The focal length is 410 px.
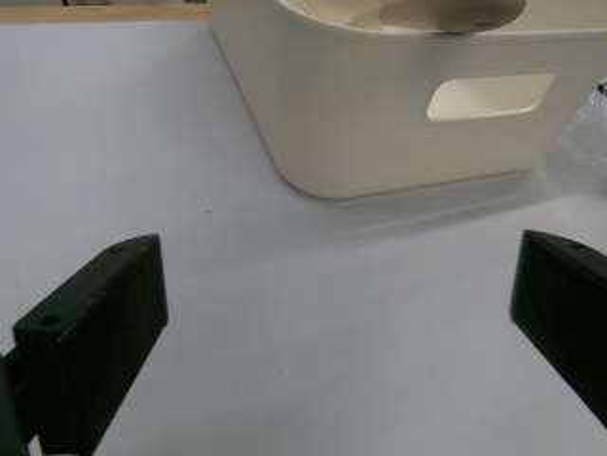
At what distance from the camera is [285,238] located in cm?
20.7

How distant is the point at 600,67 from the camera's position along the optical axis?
0.686 feet

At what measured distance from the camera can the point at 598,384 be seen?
7.4cm

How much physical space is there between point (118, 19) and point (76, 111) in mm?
191

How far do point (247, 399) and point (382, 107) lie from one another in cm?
13.2

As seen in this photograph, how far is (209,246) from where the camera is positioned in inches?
7.78

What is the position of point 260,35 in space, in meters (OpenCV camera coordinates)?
(-0.021, -0.093, 0.198)

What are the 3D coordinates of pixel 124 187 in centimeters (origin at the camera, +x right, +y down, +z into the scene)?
(-9.6, -2.2, 21.8)

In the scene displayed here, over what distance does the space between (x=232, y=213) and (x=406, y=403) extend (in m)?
0.121

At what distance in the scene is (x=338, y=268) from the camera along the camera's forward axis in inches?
7.80

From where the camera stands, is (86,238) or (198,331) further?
(86,238)

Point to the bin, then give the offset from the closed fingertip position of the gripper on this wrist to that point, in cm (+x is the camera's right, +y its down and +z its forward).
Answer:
(367, 122), offset (2.1, -5.5, 7.2)

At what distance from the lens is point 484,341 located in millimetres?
180

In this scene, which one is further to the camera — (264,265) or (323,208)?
(323,208)

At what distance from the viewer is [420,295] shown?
7.59 inches

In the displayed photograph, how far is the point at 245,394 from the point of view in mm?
152

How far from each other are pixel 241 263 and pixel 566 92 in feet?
0.614

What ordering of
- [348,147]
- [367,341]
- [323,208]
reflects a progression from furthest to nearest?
1. [323,208]
2. [348,147]
3. [367,341]
